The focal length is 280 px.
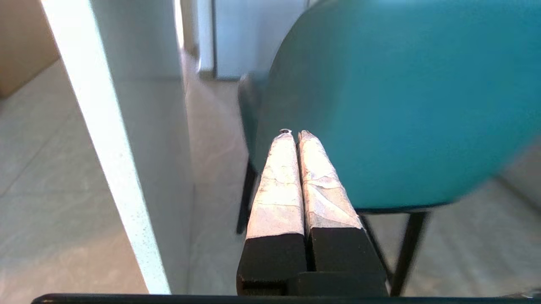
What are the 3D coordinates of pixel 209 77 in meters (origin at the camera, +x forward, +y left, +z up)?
(2.079, 0.489, 0.595)

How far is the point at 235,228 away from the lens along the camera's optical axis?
103.0cm

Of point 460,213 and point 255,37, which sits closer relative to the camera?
point 460,213

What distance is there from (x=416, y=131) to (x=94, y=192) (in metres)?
1.211

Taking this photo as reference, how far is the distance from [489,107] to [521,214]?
1.356 m

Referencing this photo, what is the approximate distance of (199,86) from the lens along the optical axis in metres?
1.945

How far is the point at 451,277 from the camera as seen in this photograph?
0.955 m

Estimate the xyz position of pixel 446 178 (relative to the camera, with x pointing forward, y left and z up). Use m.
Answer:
(0.371, -0.236, -0.032)

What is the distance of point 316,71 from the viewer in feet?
0.848

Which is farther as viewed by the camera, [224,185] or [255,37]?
[255,37]

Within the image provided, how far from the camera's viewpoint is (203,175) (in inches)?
49.11

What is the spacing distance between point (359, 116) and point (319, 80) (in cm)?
5.6

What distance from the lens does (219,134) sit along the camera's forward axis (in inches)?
59.99

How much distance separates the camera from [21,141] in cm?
131.1

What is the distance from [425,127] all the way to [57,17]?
0.378 m

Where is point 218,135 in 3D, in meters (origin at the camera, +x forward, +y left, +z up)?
(1.515, 0.301, 0.110)

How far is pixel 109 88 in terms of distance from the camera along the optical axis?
29.9cm

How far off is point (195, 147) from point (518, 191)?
5.223 feet

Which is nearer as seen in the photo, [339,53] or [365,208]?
[339,53]

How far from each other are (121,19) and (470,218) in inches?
56.24

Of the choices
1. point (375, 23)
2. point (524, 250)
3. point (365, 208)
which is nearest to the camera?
point (375, 23)

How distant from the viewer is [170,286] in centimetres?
57.0

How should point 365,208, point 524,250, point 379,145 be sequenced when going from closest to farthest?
point 379,145
point 365,208
point 524,250
